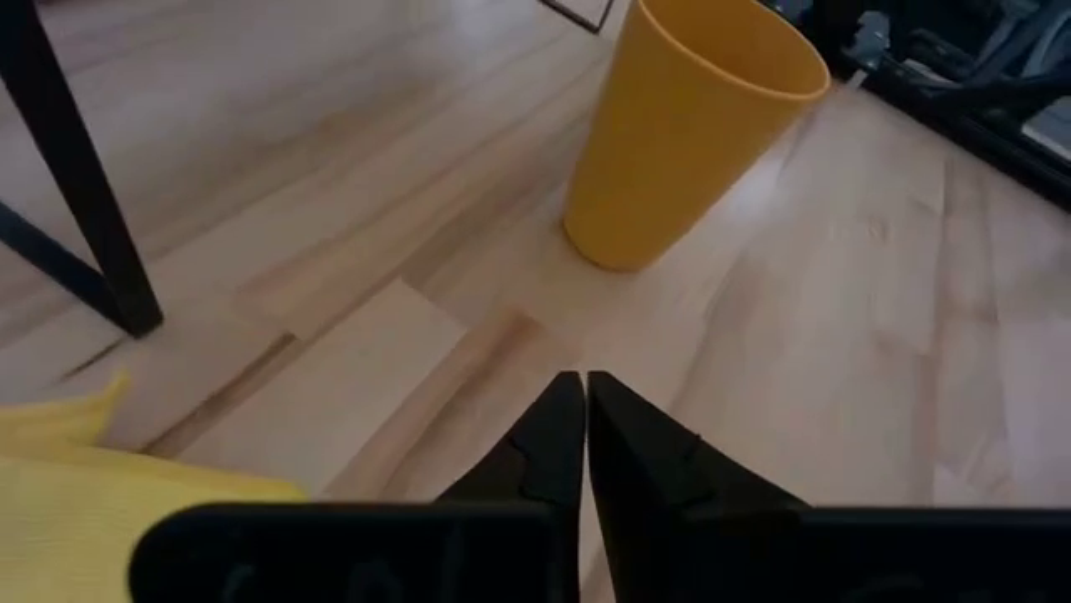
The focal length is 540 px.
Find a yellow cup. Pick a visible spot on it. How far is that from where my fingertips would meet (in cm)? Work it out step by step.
Where the fingertips would meet: pixel (589, 401), depth ≈ 11.0 cm
Yellow cup: pixel (720, 72), depth ≈ 18.9 cm
Forward = object depth - fingertip depth = 18.9 - 11.0 = 7.9 cm
Right of the fingertips ≈ 5.4 cm
Down from the fingertips ≈ -10.1 cm
Straight-line distance = √(forward² + right² + down²) = √(7.9² + 5.4² + (-10.1)²) = 13.9 cm
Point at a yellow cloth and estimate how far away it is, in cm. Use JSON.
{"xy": [87, 494], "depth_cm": 14.8}
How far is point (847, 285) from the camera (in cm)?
35.5
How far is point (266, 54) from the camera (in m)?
0.309
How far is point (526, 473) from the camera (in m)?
0.065
